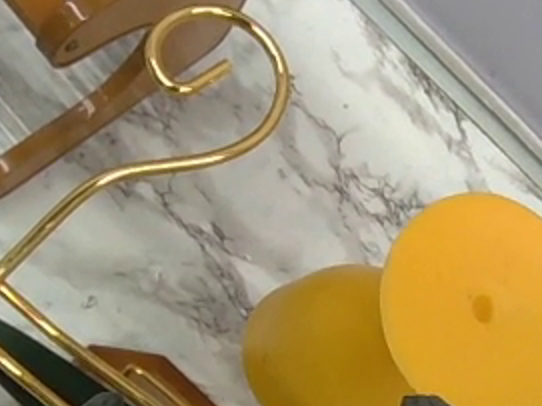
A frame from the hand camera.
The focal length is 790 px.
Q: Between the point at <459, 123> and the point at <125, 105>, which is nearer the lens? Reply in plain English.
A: Of the point at <125, 105> and the point at <459, 123>, the lower depth value goes to the point at <125, 105>.
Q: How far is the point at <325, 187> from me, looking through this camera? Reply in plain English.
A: Relative to the camera, the point at <325, 187> sits at a depth of 54.4 cm.
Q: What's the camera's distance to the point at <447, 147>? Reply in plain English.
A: The point at <447, 147> appears at a camera distance of 58.3 cm.
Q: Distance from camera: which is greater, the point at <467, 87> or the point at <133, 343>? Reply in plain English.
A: Seen from the camera, of the point at <467, 87> and the point at <133, 343> the further one is the point at <467, 87>.
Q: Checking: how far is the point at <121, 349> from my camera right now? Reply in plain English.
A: From the lens, the point at <121, 349> is about 46.7 cm away.
